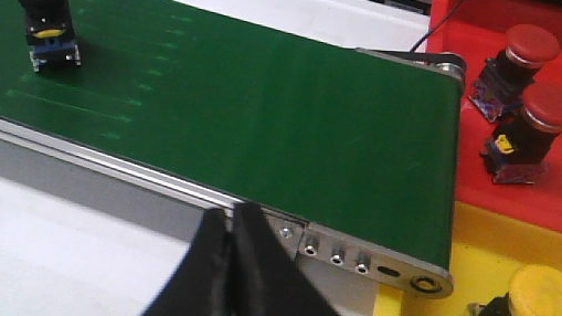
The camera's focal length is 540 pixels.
**Question:** To shove the yellow button seen at (545,303) toward the middle of the image, which side of it do you press on, right or left?
A) left B) right
**Answer:** B

**Question:** Pushing the red tray seen at (551,203) leftward: does that bring it nearer the image centre?
A) no B) yes
**Answer:** B

